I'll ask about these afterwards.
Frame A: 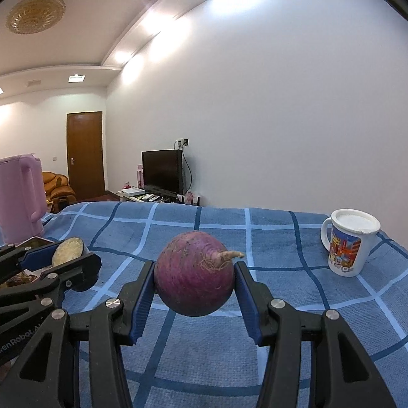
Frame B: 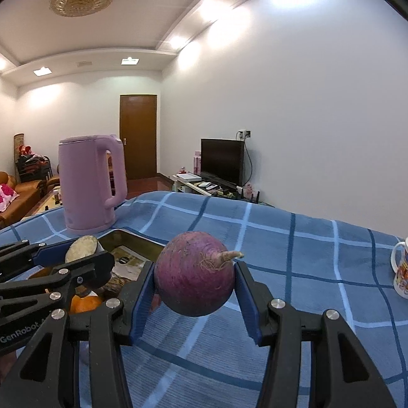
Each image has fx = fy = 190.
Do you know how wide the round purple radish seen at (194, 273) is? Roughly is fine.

About 45 millimetres.

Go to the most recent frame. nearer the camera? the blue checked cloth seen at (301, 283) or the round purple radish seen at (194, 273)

The round purple radish.

